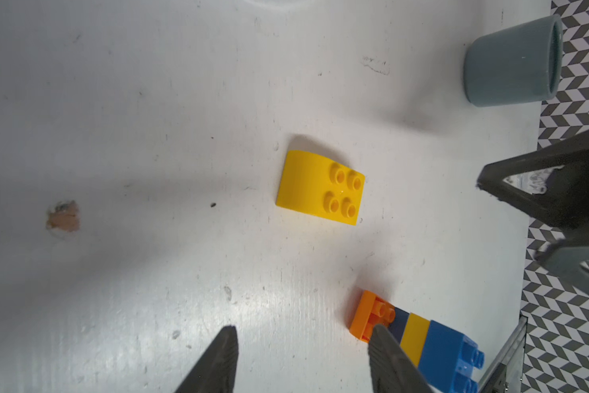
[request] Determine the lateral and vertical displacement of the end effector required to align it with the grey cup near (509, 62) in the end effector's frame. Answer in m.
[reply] 0.231 to the right; 0.063 up
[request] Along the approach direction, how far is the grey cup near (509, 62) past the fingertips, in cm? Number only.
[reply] 23.8
